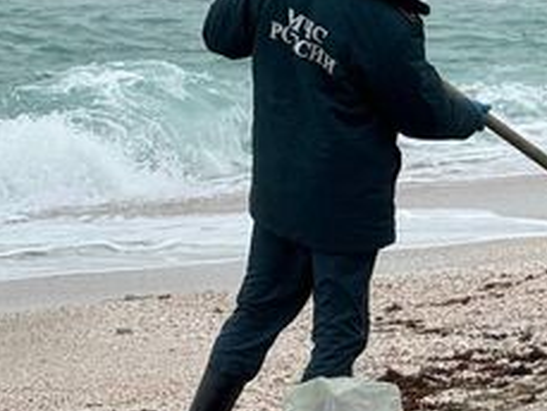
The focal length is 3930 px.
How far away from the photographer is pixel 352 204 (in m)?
10.9

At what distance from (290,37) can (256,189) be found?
1.89 ft

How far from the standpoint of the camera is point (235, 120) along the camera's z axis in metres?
35.0

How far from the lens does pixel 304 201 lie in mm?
10945

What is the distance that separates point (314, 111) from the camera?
10.9m

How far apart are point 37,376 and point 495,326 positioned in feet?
7.80

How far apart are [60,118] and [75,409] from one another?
56.5 feet

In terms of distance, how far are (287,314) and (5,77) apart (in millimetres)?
28125

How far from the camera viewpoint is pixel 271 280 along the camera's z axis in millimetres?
11380

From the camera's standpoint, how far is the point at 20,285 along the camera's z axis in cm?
2287

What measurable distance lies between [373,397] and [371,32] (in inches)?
92.2

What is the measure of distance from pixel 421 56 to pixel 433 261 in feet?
41.4

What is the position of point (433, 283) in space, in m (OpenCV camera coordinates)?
(0.88, 0.43, 21.52)

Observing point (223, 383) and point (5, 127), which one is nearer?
point (223, 383)

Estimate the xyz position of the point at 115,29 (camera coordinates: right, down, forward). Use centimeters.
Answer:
(-186, -207, 4658)

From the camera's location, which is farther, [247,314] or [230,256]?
[230,256]

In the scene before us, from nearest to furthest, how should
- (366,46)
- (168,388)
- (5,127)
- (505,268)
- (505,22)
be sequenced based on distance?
(366,46) → (168,388) → (505,268) → (5,127) → (505,22)

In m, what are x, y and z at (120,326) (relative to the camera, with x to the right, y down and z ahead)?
(-0.76, 0.60, 19.55)

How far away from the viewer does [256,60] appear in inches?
438

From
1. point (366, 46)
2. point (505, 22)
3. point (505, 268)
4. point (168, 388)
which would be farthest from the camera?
point (505, 22)

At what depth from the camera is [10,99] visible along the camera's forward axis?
119 ft

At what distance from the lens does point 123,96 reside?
118 feet

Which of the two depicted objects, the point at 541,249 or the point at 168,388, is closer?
the point at 168,388
